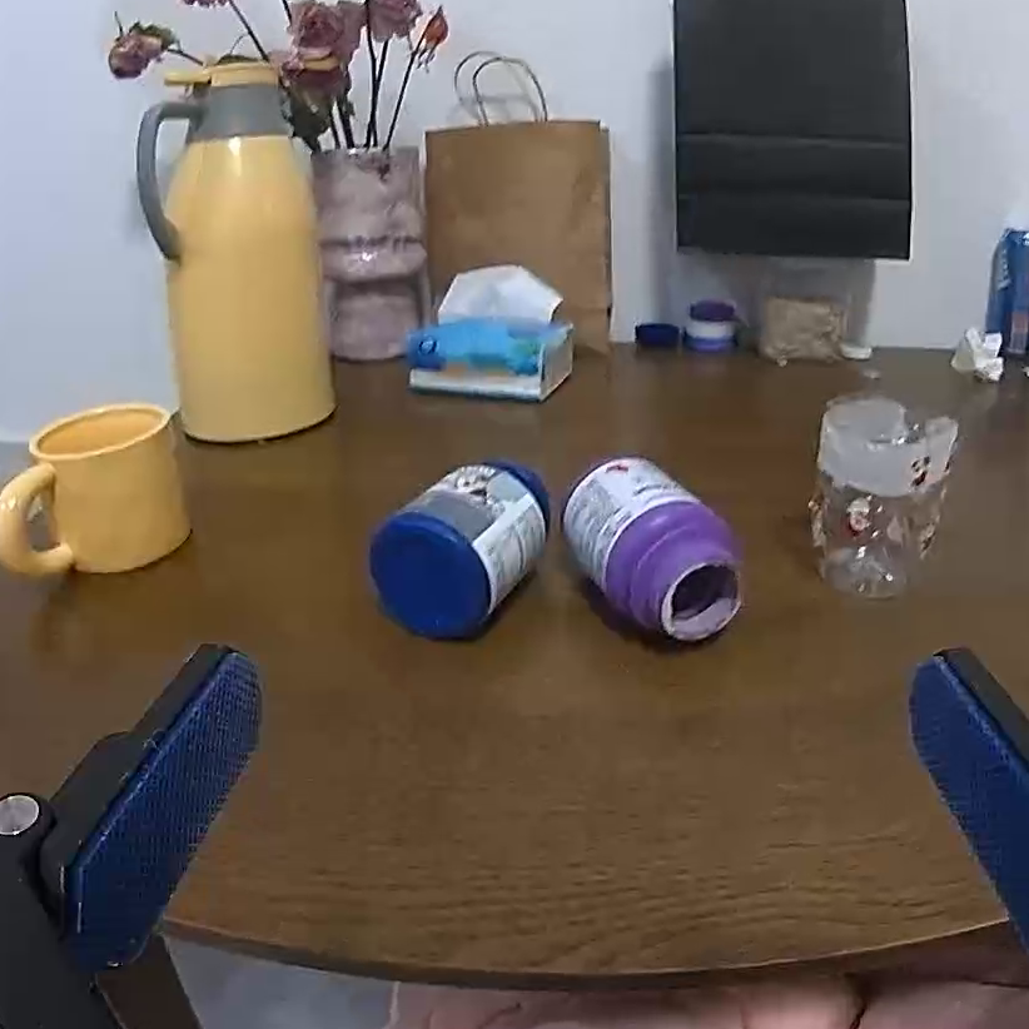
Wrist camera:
<question>Which of the purple bottle at (661,555) or the cup would a right-to-left scan of the image pass over second?</question>
<answer>the cup</answer>
<question>If the cup is tapped gently on its left side as the camera sees it, so it shifts a bit, are the purple bottle at (661,555) and the cup further apart or closer together afterwards?</question>
<answer>closer together</answer>
